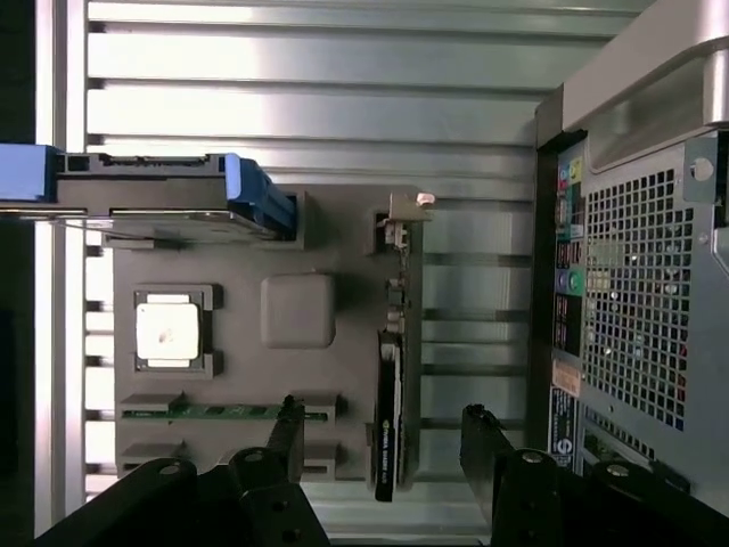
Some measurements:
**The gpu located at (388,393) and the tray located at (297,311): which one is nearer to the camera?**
The tray.

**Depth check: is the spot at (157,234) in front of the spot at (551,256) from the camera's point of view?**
Yep.

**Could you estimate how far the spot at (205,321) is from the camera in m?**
Approximately 0.308 m.

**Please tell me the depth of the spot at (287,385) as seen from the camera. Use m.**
Approximately 0.318 m.

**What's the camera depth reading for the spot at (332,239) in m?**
Approximately 0.316 m.

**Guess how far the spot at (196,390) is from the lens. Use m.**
Approximately 0.316 m.

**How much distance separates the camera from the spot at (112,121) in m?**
Approximately 0.320 m.

